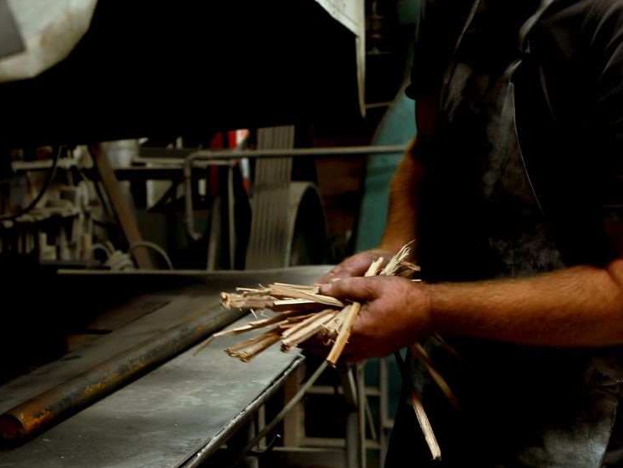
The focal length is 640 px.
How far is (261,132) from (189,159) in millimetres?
634

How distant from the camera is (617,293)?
1.15m

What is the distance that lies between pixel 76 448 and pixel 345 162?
5019mm

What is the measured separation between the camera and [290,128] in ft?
16.7

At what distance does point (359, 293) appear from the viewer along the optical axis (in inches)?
49.0

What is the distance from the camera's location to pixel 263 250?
4.79m

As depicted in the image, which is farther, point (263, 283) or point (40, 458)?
point (263, 283)

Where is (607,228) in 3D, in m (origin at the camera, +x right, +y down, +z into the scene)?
(0.57, -0.01, 1.19)

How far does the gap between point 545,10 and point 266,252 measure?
11.8 feet

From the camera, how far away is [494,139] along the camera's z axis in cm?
142

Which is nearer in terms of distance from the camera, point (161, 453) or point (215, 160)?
point (161, 453)

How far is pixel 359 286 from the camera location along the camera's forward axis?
4.09ft

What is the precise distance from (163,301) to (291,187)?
95.4 inches

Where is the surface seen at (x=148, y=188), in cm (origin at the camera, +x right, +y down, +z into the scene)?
(-222, -63, 885)

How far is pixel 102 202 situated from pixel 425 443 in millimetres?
4951

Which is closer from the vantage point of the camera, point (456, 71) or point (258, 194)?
point (456, 71)

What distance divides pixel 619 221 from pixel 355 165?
5.04m

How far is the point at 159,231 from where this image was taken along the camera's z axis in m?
8.09

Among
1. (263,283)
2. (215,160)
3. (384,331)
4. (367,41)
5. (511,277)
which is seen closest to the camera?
(384,331)

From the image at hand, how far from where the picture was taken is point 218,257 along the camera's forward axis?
21.2 ft

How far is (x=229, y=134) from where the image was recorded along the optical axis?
29.0ft

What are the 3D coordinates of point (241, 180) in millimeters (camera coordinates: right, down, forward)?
(-601, -463, 5563)

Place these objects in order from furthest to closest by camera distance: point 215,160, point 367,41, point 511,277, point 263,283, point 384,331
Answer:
point 215,160
point 367,41
point 263,283
point 511,277
point 384,331
